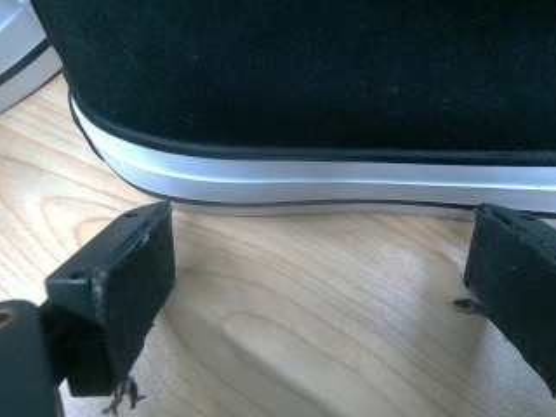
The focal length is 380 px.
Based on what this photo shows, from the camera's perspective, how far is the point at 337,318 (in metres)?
0.098

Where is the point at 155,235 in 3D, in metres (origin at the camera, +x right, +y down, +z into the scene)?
(-0.026, 0.006, 0.080)

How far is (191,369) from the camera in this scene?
0.305ft

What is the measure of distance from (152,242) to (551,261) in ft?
0.244

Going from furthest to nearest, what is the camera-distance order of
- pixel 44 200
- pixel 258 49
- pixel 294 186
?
pixel 44 200 → pixel 294 186 → pixel 258 49

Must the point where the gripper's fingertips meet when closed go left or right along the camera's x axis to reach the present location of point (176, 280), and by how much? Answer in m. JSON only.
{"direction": "left", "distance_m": 0.038}

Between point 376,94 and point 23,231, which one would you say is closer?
point 376,94

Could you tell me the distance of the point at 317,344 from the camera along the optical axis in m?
0.095

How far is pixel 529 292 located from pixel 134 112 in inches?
3.45

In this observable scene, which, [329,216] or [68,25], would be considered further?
[329,216]

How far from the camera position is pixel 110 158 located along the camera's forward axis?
0.308 ft

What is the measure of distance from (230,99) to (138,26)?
2.1cm

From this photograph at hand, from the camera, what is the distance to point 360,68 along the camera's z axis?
74mm

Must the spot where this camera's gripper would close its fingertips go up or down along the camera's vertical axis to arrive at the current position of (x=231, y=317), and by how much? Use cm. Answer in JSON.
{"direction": "down", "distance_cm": 2.2}

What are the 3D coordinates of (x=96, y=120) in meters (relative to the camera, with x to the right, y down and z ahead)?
(-0.043, -0.021, 0.090)

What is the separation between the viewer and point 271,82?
76 millimetres

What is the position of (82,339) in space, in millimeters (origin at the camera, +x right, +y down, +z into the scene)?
(-32, 21, 61)

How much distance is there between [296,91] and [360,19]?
0.058ft

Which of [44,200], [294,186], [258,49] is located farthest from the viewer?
[44,200]

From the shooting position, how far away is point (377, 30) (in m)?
0.068

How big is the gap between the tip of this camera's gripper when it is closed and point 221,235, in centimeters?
2.7

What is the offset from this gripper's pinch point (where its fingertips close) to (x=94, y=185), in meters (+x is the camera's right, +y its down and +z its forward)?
(-0.067, -0.014, 0.005)

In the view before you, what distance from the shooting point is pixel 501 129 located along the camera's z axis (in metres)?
0.082

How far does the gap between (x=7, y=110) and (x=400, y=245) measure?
0.458 ft

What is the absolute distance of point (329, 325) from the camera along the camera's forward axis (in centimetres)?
9.7

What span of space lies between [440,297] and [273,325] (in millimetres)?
45

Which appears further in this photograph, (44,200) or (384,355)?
(44,200)
